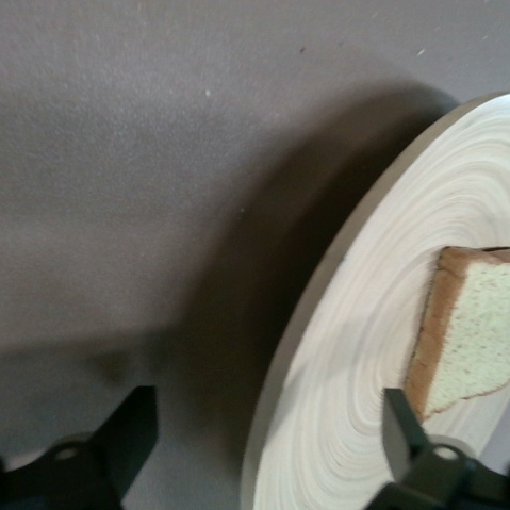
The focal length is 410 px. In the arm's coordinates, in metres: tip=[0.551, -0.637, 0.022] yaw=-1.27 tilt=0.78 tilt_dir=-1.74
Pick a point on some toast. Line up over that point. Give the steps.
Toast: at (489, 329)
Where the gripper would land: (269, 415)
Offset right in the image ~ 0.169 m
Offset up in the image ~ -0.028 m, after correcting for the viewing angle (in raw pixels, the point is above the landing spot)
Image right, in the arm's axes = (cos(yaw), sin(yaw)) = (cos(-1.27), sin(-1.27)) = (0.296, -0.955)
Image up, in the arm's axes = (-sin(yaw), cos(yaw)) = (0.955, 0.296)
Move = offset right * image right + offset up * image up = 0.169 * (0.296, -0.955) + (-0.028) * (0.955, 0.296) = (0.023, -0.170) m
Goal = tip + move = (0.551, -0.637) + (0.023, -0.170) = (0.574, -0.807) m
Distance to move = sqrt(0.023**2 + (-0.170)**2) = 0.172 m
Lined up before the move (within 0.02 m)? 0.172 >= 0.02, so no
